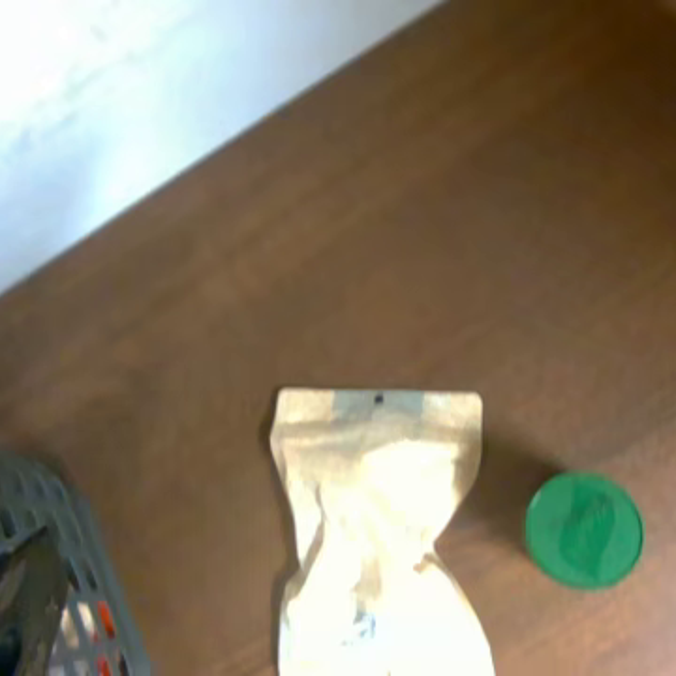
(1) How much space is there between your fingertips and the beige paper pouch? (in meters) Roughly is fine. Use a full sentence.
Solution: The beige paper pouch sits 0.34 m from the gripper's fingertips.
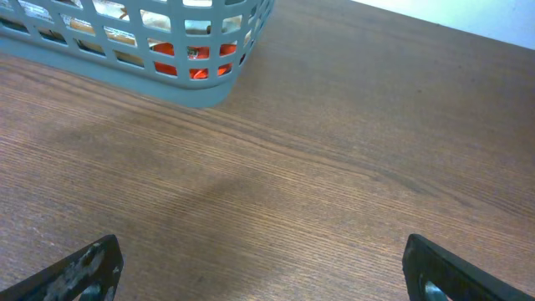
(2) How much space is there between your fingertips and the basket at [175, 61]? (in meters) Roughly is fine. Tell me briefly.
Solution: The basket sits 0.18 m from the gripper's fingertips.
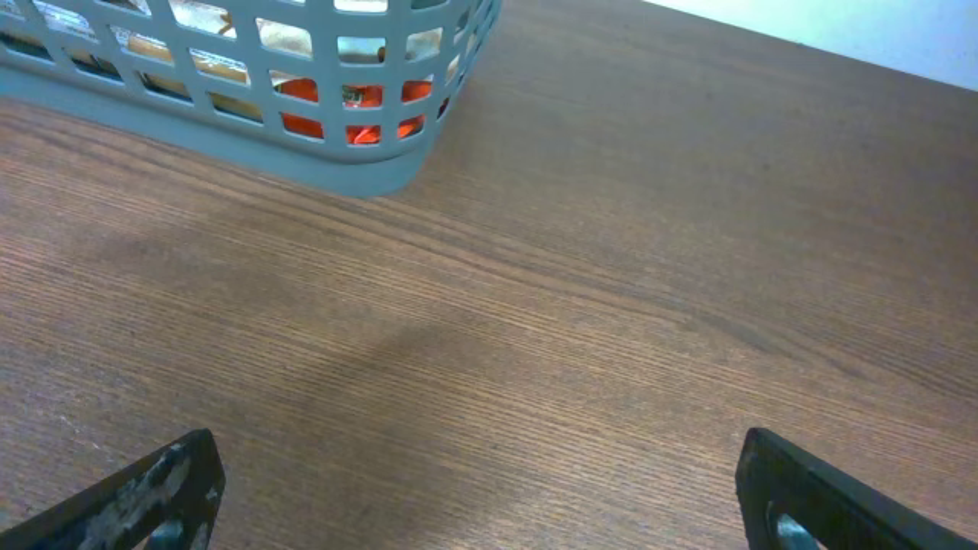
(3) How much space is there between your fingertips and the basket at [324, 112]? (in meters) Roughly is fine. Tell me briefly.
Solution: The basket sits 0.18 m from the gripper's fingertips.
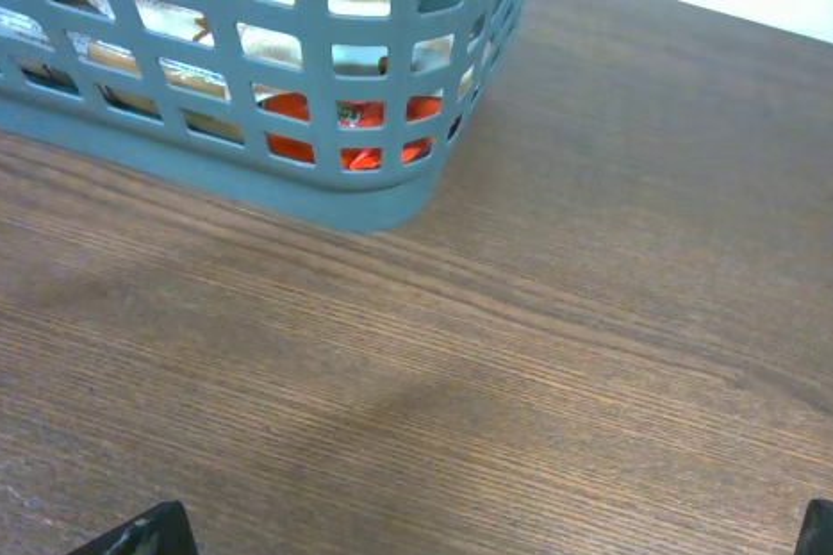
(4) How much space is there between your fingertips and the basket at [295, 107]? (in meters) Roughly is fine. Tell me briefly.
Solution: The basket sits 0.20 m from the gripper's fingertips.
